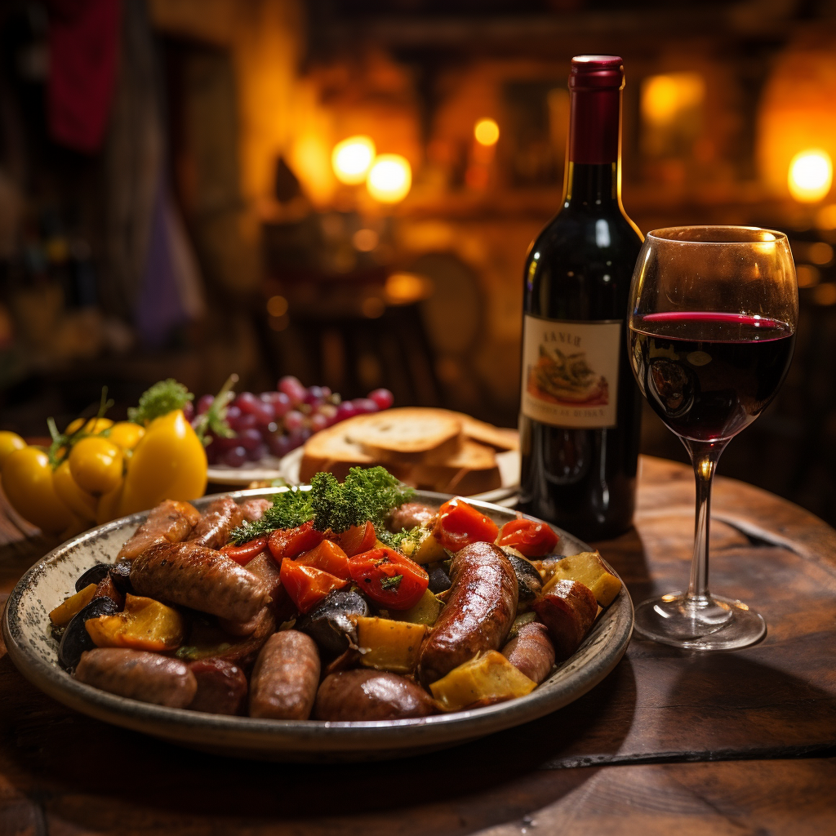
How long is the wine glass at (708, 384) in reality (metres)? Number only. 0.224
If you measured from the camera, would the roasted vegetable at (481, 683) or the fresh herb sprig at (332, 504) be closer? roasted vegetable
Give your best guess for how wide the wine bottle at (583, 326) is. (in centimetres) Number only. 6.2
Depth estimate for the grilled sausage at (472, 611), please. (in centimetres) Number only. 65.1
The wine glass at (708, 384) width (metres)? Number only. 0.075
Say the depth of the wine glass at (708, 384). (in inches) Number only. 28.3
